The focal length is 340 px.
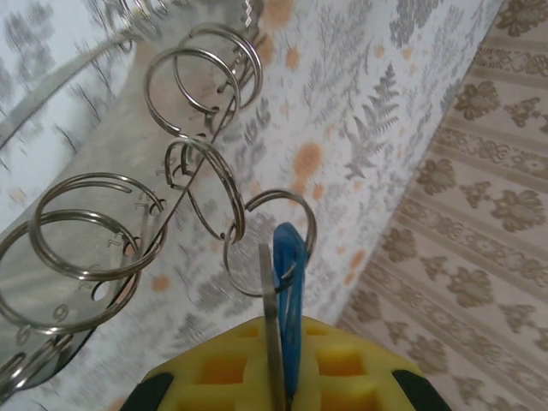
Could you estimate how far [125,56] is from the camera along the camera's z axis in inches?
9.26

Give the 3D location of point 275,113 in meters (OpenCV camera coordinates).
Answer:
(-0.001, -0.093, 0.339)

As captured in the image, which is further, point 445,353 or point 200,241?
point 445,353

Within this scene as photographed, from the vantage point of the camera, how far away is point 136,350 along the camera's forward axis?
1.199 feet

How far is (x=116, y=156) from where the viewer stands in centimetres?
26.1

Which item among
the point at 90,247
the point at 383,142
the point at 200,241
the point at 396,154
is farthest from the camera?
the point at 396,154

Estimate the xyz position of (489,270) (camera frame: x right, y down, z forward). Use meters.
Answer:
(0.338, 0.103, 0.526)

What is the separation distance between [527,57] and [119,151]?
61.0 centimetres

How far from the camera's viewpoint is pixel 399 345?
0.612 m

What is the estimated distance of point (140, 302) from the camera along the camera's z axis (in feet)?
1.118

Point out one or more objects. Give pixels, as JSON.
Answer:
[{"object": "keyring", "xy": [193, 183]}, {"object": "small split ring", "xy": [301, 206]}, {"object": "blue-headed key", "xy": [288, 252]}]

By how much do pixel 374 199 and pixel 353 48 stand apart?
0.816 feet

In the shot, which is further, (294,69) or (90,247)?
(294,69)

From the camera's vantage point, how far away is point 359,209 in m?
0.523

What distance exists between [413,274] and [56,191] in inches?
22.30

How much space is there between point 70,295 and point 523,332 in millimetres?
586

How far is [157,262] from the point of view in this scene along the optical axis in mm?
331

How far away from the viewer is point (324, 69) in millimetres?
353
